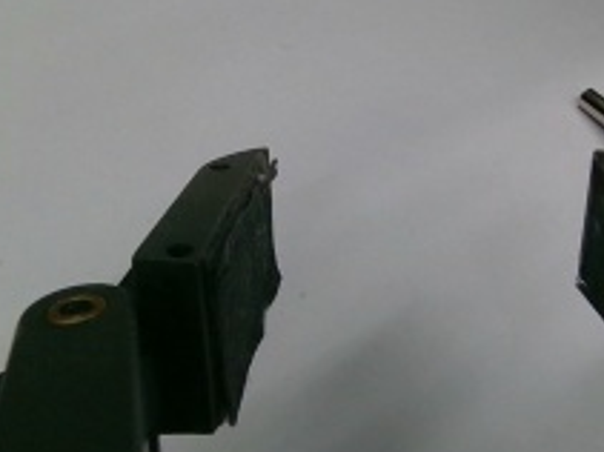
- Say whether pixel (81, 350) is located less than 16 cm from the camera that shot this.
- yes
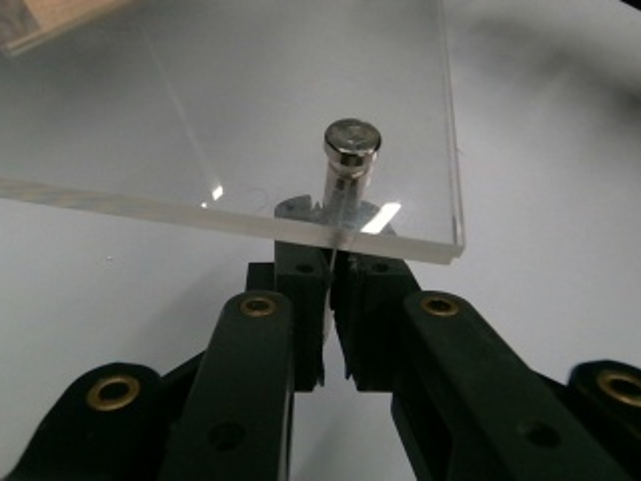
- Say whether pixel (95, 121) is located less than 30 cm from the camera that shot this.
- yes
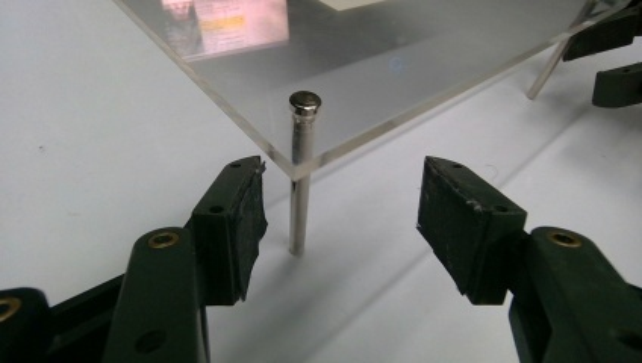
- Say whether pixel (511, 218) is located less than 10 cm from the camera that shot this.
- yes
